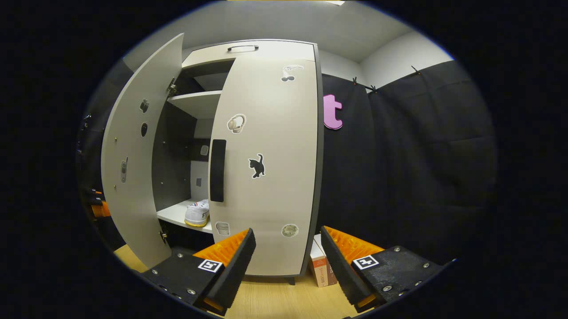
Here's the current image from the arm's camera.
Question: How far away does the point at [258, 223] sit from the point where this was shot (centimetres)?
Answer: around 20.1 centimetres

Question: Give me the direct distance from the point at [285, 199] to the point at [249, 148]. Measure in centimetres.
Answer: around 10.1 centimetres

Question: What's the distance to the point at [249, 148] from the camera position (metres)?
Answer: around 0.201 metres

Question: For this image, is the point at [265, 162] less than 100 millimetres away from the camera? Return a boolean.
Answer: false

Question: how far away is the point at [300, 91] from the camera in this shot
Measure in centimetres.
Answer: around 22.4 centimetres

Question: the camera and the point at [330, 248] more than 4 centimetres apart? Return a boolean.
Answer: true

